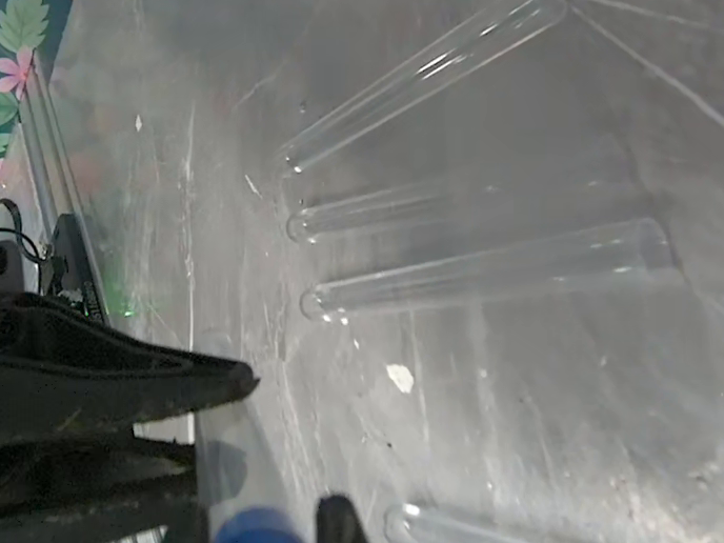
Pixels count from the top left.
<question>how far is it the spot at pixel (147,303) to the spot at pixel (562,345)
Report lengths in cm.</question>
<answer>27.5 cm</answer>
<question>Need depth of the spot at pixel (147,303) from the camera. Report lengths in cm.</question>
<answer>42.5 cm</answer>
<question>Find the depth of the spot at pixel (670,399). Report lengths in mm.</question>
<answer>200 mm</answer>
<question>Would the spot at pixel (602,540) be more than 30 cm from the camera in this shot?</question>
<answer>no</answer>
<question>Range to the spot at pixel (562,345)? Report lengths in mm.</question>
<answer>222 mm</answer>
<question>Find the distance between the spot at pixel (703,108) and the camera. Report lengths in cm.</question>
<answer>19.1 cm</answer>
